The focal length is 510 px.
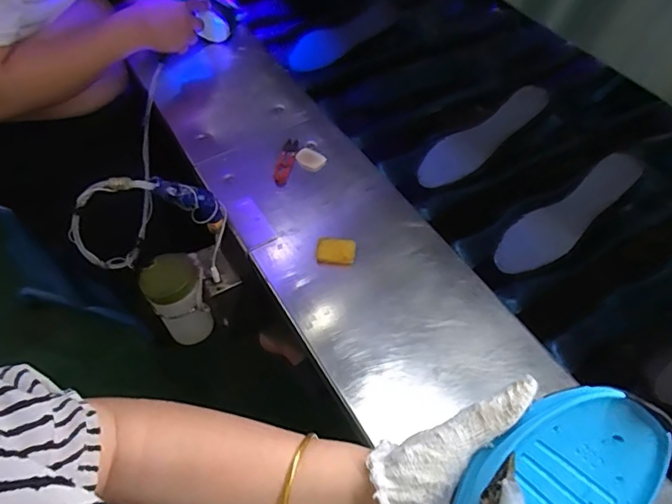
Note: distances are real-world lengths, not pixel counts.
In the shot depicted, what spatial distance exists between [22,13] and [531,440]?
87.4cm

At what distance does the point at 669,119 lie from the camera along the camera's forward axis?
1002mm

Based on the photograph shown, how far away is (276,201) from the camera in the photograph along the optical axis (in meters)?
0.738

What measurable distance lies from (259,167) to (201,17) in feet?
1.098

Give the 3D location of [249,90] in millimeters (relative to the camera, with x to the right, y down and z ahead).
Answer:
(-154, -286, 905)

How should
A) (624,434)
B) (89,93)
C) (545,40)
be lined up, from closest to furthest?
(624,434) < (89,93) < (545,40)

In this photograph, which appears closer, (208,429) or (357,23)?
(208,429)

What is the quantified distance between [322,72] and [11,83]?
0.550m

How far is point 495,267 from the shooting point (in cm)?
75.0

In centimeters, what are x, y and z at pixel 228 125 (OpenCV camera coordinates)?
(-18.0, -21.2, 85.6)

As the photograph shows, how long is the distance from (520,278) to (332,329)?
0.967 feet

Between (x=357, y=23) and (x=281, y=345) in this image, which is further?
(x=281, y=345)

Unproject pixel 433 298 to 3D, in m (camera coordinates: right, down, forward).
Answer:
(0.124, 0.059, 0.647)

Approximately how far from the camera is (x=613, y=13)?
534mm

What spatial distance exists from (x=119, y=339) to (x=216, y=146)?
2.649 ft

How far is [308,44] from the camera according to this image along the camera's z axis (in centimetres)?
101.6

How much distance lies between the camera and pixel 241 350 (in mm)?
1375

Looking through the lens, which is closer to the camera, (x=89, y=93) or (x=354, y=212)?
(x=354, y=212)

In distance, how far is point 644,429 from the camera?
0.297 m

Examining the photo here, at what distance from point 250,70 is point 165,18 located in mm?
166

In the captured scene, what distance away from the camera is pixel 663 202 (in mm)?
812

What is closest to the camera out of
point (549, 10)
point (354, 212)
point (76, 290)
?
point (549, 10)

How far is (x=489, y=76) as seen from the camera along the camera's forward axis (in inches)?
41.43
